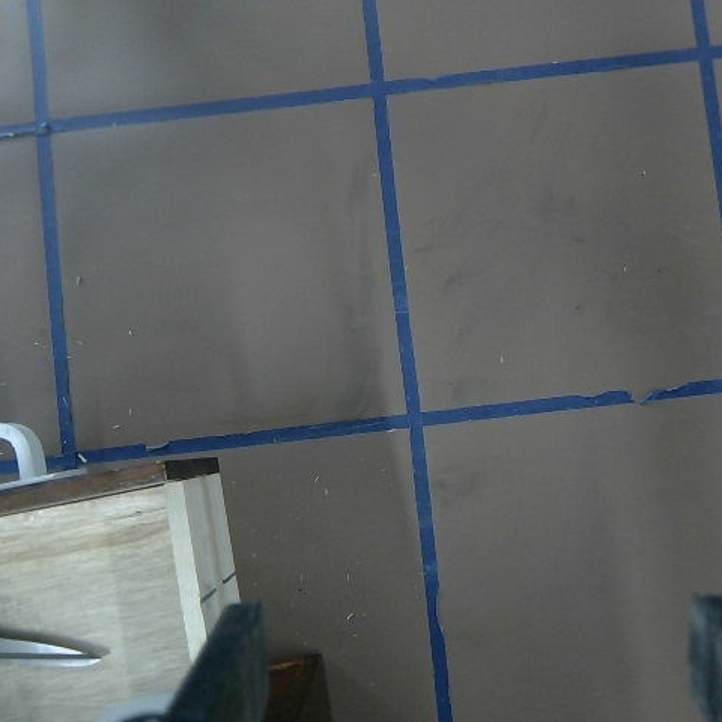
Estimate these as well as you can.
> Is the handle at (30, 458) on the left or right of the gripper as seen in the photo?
left
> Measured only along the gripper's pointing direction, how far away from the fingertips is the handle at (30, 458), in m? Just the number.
0.173
